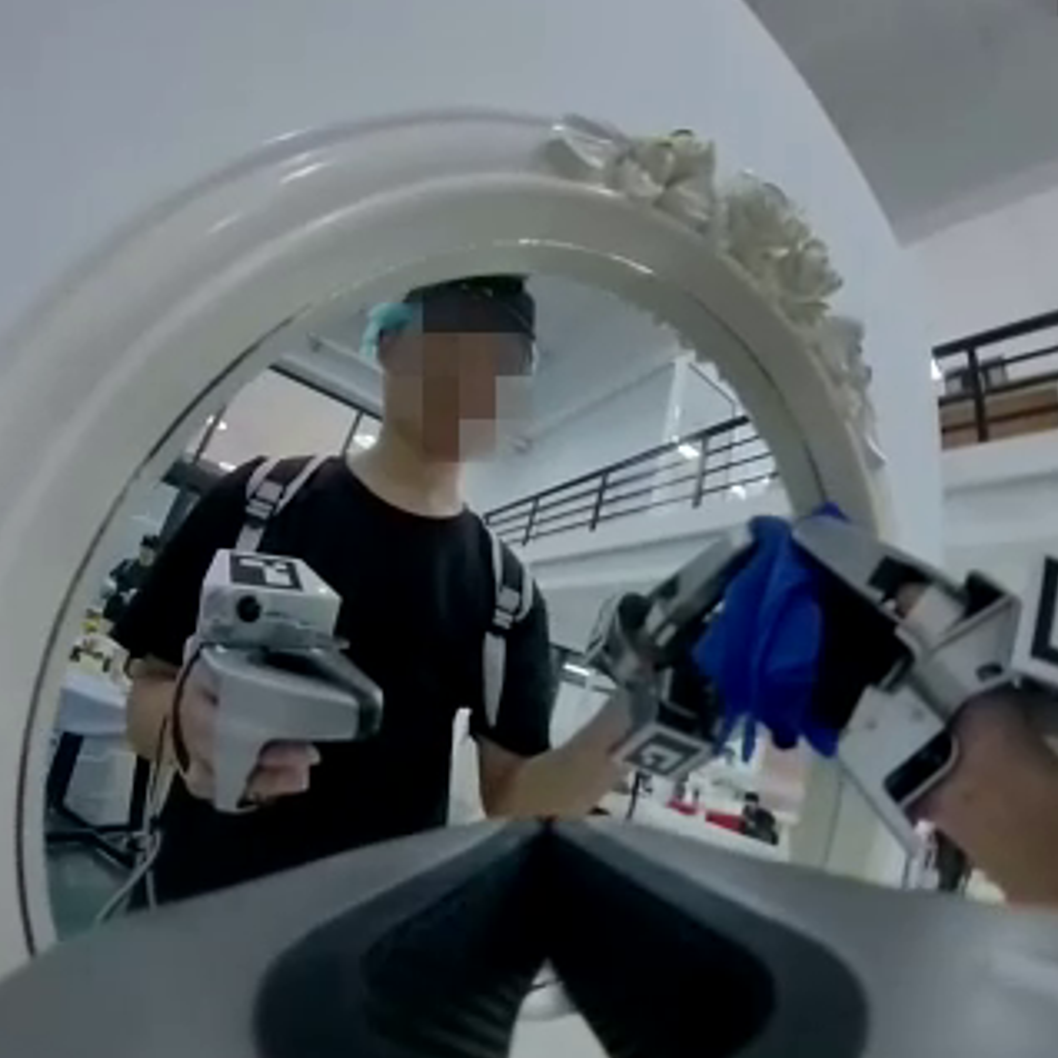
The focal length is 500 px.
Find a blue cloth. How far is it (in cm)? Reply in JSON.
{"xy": [760, 653], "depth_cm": 26.1}
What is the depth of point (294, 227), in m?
0.125
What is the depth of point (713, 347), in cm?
30.1
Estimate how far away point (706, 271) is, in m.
0.248
